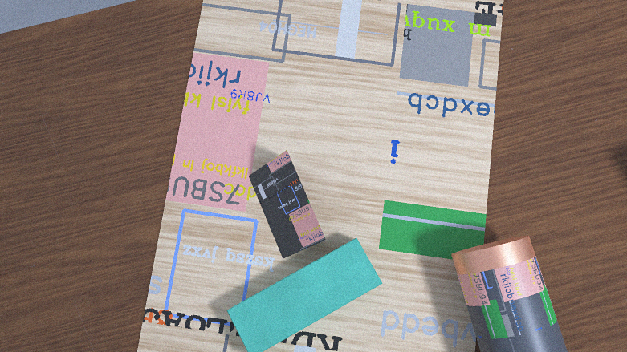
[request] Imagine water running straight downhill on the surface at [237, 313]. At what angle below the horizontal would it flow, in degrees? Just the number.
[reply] 0
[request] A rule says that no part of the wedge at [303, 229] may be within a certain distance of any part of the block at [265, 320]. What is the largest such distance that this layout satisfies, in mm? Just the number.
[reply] 10
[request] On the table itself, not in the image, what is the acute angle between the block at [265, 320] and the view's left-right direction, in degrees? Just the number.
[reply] 29
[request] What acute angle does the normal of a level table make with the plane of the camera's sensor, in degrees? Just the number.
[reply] 81
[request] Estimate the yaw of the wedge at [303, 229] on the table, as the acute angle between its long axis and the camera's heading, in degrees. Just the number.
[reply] 26
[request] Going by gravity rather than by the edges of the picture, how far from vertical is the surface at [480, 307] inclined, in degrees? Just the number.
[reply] 31
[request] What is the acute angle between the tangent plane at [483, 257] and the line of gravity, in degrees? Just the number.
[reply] 59
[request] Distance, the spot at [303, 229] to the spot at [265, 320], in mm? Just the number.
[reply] 74
